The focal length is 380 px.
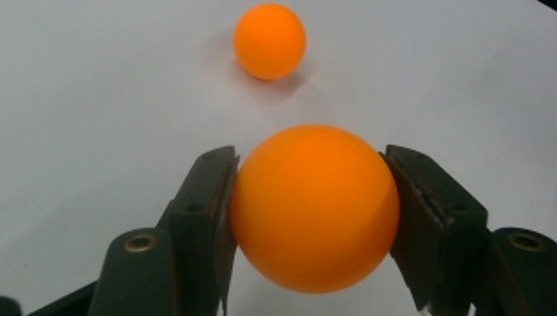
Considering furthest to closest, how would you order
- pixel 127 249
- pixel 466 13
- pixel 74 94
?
1. pixel 466 13
2. pixel 74 94
3. pixel 127 249

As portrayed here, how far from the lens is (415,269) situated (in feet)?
0.244

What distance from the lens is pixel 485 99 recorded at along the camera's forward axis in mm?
259

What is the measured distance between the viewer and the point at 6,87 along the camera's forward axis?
180mm

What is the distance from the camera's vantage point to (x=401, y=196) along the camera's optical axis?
0.258ft

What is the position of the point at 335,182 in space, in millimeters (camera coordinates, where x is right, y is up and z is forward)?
(10, -4, 68)

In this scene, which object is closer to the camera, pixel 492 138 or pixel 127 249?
pixel 127 249

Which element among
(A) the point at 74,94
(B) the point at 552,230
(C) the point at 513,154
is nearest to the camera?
(A) the point at 74,94

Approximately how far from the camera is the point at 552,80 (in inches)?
11.42

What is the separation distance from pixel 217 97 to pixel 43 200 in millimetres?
96

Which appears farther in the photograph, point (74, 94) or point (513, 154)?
point (513, 154)

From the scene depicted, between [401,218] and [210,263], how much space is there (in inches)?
1.58

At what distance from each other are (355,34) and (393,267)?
0.535 feet

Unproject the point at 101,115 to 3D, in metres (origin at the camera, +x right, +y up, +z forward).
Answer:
(-0.086, 0.021, 0.184)

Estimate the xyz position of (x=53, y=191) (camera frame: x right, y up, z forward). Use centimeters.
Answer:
(-9.4, -1.4, 15.9)

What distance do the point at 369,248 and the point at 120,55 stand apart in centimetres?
18.5

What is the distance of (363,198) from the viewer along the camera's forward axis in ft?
0.230

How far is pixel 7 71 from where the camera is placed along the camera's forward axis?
0.185 meters

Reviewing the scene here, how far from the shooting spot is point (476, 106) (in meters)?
0.253

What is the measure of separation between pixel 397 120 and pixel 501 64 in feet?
0.403

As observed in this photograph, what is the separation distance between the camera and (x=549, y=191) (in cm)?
22.6

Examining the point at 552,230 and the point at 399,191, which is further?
the point at 552,230

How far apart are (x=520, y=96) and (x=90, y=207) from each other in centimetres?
28.1
